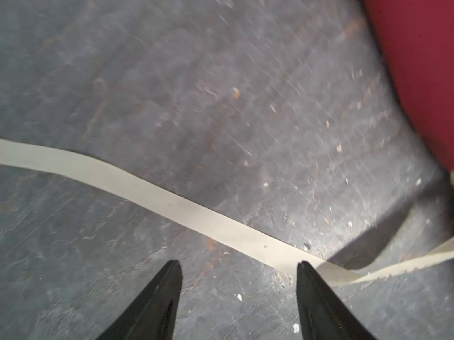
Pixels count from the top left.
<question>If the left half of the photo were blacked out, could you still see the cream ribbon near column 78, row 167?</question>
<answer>No</answer>
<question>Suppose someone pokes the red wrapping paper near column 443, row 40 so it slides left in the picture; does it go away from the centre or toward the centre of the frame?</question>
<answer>Toward the centre</answer>
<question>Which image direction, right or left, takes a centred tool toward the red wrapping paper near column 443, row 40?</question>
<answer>Right</answer>
